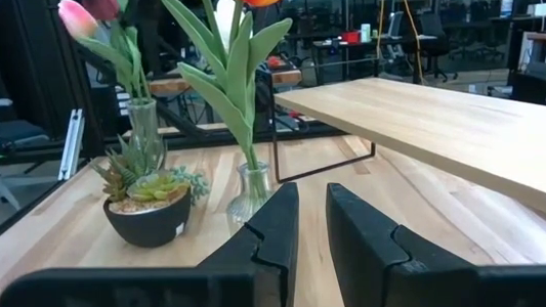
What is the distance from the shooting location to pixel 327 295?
0.319 m

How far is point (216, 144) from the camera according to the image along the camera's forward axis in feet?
2.403

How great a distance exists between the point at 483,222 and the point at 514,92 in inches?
133.99

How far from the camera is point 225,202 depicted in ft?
1.652

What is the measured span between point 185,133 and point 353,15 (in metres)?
4.106

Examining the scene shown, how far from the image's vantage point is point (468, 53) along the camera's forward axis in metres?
4.429

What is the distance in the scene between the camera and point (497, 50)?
4283mm

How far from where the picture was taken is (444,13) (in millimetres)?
4414

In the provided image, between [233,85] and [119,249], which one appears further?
[119,249]

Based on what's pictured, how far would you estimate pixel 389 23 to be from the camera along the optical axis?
14.085ft

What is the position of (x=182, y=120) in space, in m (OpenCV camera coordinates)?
(-0.192, -0.072, 0.721)

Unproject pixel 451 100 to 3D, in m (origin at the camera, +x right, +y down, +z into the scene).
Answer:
(0.211, -0.063, 0.382)

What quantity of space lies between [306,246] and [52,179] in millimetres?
510

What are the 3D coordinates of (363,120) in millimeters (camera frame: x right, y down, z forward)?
(94, -35, 342)

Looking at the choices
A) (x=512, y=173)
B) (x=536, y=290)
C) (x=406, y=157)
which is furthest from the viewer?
(x=406, y=157)

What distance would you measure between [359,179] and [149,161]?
1.037ft

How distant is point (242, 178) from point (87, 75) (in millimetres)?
536

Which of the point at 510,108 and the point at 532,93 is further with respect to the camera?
the point at 532,93

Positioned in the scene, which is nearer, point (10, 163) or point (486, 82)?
point (10, 163)

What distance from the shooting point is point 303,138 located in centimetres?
73.3

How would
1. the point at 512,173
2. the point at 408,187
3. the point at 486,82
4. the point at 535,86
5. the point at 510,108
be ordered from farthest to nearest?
the point at 486,82
the point at 535,86
the point at 408,187
the point at 510,108
the point at 512,173

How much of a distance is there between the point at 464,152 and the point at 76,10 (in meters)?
0.442

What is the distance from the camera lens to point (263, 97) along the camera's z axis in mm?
705
